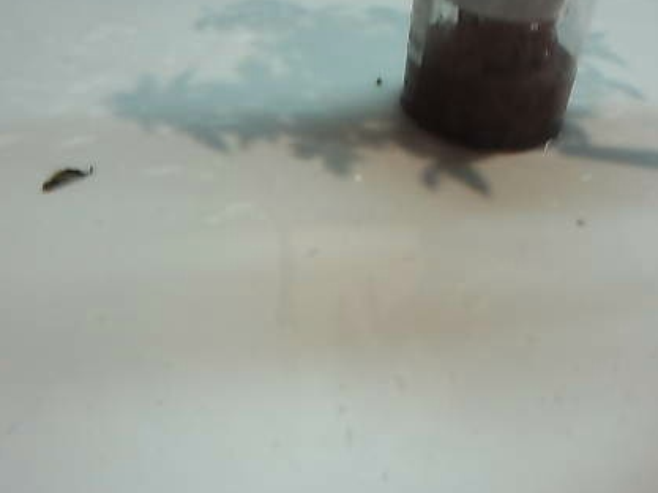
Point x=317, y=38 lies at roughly 516 millimetres from the camera.
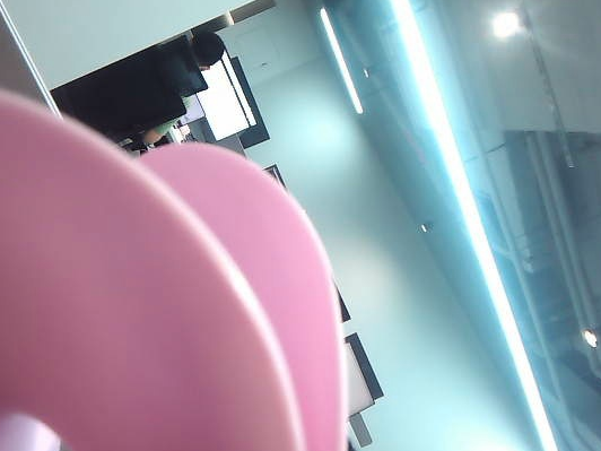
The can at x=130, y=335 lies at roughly 66 millimetres from the camera.
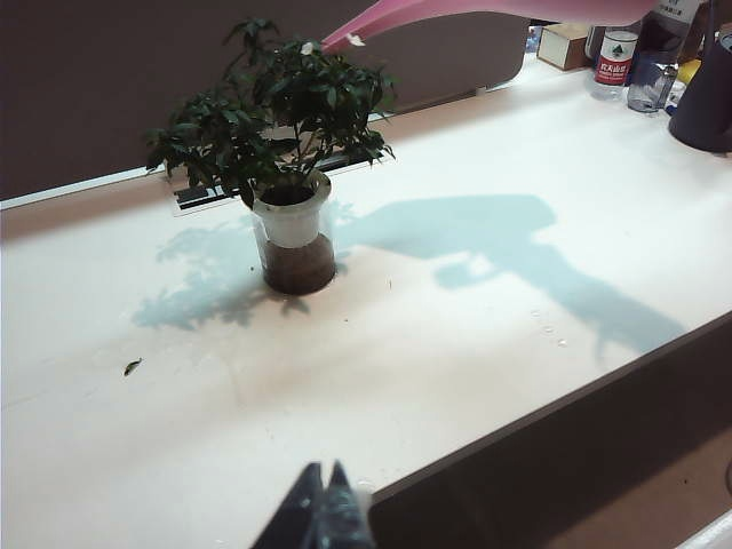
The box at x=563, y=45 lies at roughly 1263 millimetres from the camera.
